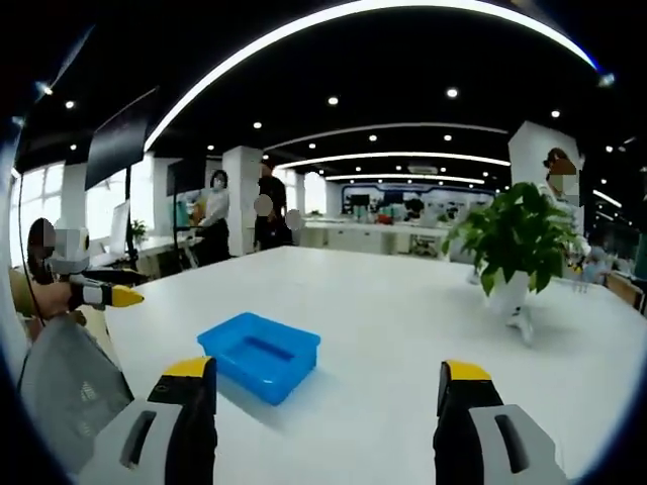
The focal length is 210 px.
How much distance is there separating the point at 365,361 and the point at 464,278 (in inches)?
24.72

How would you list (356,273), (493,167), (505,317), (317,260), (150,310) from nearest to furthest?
(505,317), (150,310), (356,273), (317,260), (493,167)

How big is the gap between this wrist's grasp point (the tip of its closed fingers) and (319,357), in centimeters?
23.6

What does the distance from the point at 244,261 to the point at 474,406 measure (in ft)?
3.493

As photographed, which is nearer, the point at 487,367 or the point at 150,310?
the point at 487,367

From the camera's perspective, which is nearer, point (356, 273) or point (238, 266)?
point (356, 273)

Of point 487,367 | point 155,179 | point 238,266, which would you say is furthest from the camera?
point 155,179

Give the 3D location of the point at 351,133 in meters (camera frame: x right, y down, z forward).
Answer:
(0.502, -2.504, 3.736)

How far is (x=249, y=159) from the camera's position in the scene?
3.672 metres

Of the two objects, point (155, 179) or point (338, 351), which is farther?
point (155, 179)

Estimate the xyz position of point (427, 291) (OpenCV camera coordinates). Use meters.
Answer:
(0.316, 0.102, 0.612)

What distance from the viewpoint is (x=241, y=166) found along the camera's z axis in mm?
3541

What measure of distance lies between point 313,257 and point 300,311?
0.602 meters

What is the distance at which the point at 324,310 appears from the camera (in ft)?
1.671

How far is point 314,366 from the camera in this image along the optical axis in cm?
30.6

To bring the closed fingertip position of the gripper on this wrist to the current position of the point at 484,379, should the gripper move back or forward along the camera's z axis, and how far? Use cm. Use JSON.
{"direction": "back", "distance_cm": 3.7}

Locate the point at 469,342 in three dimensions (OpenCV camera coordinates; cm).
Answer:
(28.6, 16.6, 33.3)

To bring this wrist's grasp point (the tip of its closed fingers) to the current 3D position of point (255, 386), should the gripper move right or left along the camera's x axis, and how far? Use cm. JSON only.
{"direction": "left", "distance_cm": 9.5}

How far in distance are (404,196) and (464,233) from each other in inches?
199.27

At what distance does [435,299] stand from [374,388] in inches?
15.09

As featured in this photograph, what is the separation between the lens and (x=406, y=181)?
4957mm

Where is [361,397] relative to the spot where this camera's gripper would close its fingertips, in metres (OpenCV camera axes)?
(0.044, 0.126, 0.118)

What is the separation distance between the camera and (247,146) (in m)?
3.589

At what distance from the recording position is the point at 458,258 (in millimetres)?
1754

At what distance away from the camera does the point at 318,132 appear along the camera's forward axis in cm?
352.1

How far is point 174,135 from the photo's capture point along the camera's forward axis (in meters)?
2.695

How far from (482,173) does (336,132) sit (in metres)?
3.893
